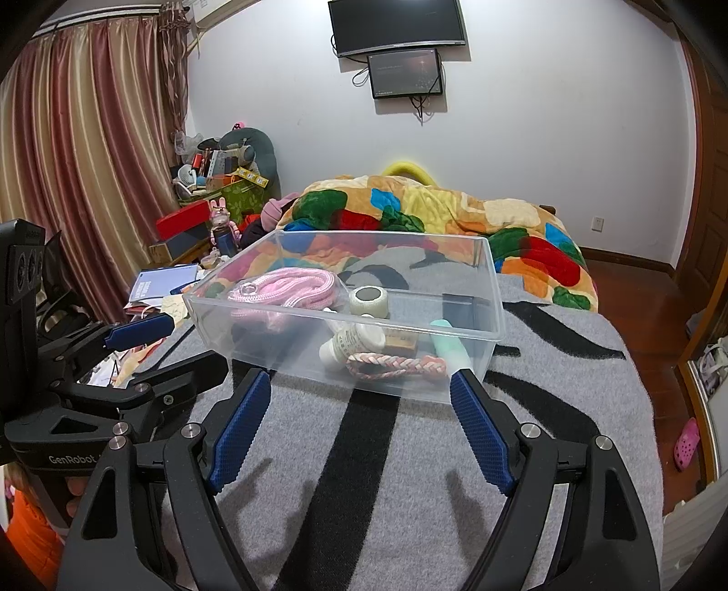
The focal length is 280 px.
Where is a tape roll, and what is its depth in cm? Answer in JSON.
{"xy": [370, 298], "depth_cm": 28.8}
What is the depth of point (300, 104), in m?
1.460
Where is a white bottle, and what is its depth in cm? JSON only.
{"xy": [360, 337], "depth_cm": 17.8}
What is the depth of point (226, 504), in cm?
13.3
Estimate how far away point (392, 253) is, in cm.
30.6
